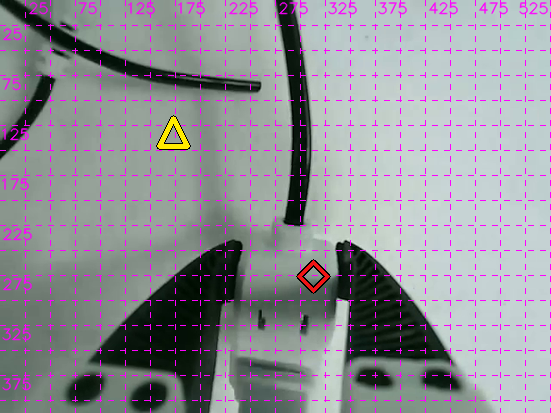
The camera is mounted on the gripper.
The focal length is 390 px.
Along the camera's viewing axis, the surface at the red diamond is 111 mm out.
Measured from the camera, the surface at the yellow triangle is 142 mm away.
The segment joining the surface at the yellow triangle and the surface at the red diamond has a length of 73 mm.
